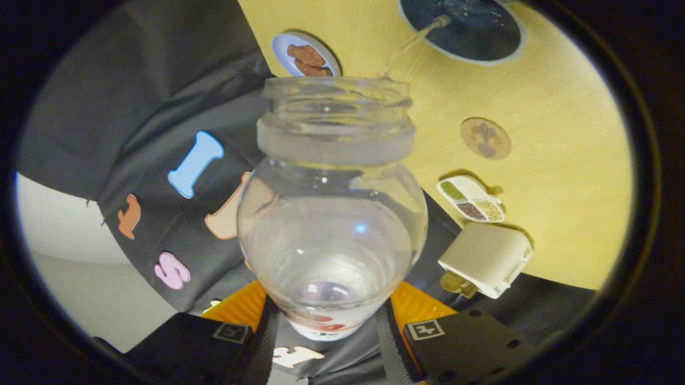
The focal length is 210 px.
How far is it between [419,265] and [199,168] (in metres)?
0.938

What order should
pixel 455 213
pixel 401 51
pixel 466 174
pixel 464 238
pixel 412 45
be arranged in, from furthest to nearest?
1. pixel 455 213
2. pixel 464 238
3. pixel 466 174
4. pixel 401 51
5. pixel 412 45

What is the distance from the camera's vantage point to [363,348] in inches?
28.21

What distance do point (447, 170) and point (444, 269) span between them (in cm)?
51.9

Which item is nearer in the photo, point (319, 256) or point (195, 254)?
point (319, 256)

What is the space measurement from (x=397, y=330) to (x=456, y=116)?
0.325 m

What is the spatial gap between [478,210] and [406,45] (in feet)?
1.376

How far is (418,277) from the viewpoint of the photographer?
0.710 meters

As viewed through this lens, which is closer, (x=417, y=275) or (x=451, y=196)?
(x=451, y=196)

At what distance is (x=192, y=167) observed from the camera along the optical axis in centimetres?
66.8

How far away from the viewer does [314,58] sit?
1.071 ft

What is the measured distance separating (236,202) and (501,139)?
0.759 m

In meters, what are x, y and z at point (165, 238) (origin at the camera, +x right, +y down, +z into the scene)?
(-0.779, 0.238, 0.666)

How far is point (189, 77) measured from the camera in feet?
2.036

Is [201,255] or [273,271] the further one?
[201,255]

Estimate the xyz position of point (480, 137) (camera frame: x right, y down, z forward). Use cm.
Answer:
(21.9, -9.9, 27.1)

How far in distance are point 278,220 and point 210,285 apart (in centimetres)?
90.9

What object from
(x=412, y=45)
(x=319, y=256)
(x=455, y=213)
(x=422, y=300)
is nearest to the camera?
(x=319, y=256)

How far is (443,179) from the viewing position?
1.561ft

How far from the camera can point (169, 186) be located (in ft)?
2.193

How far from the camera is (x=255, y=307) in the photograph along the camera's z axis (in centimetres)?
8.7

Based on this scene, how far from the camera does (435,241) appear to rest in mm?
710

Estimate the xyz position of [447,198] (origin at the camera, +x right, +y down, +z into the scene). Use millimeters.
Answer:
(273, 17, 500)
